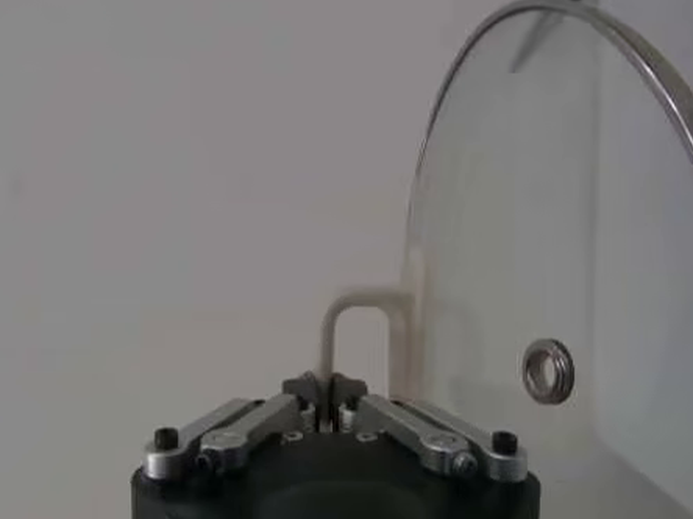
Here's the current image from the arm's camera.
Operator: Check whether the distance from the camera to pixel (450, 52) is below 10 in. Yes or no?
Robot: no
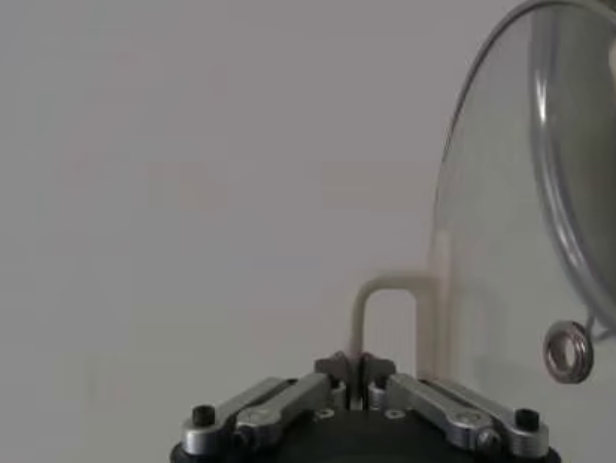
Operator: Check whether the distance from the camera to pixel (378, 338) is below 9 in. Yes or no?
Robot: no
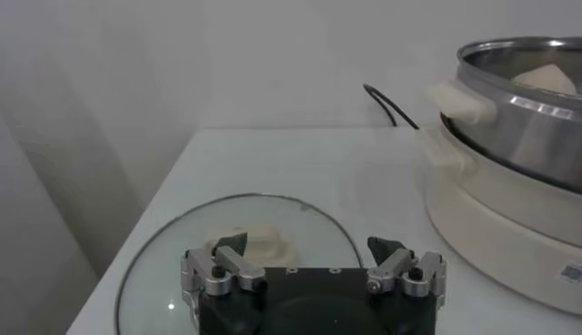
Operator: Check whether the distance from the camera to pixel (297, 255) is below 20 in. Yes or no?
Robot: yes
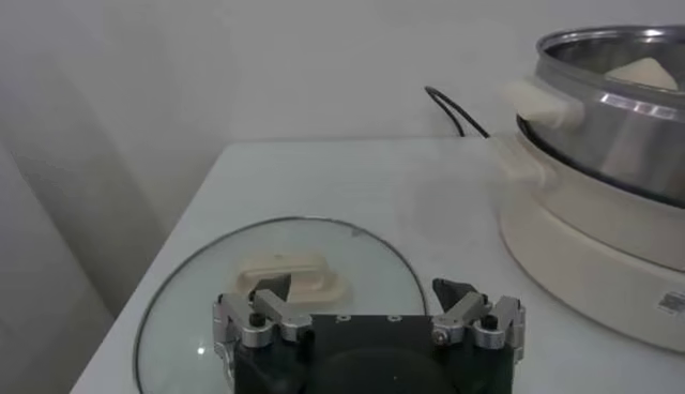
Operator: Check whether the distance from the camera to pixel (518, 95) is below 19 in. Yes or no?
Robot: yes
